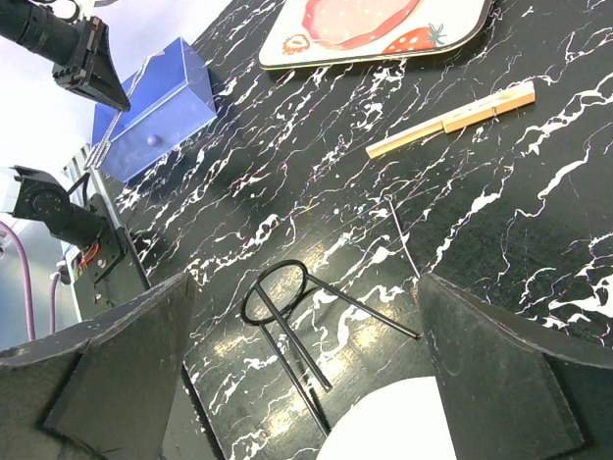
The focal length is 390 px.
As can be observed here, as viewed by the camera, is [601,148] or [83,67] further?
[83,67]

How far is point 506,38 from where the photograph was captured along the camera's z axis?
16.83 inches

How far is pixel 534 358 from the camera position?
7.2cm

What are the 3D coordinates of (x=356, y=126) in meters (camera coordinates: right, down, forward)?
(0.063, -0.131, 0.483)

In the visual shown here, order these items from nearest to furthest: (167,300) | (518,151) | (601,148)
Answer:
(167,300) → (601,148) → (518,151)

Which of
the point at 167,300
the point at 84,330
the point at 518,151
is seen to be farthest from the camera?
the point at 518,151

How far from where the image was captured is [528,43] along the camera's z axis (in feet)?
1.347

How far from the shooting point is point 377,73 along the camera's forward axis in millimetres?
505

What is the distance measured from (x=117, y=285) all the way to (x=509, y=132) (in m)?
0.559

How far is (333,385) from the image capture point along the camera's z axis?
1.169 ft

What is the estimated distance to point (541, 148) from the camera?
13.97 inches

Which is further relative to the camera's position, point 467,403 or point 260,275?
point 260,275

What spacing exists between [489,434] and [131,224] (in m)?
0.641

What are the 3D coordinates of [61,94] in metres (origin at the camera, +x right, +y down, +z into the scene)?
(-0.502, -0.277, 0.784)

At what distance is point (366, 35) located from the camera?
506mm

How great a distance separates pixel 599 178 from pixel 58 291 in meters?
0.768

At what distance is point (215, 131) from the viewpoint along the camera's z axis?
632 millimetres

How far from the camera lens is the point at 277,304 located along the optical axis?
0.427m

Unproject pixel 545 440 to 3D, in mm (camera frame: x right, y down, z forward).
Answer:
(44, 39, 69)

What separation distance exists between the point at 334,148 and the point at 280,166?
82 millimetres

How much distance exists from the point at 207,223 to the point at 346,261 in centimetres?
23.2

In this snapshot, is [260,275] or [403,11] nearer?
[260,275]

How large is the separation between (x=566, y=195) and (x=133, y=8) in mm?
819
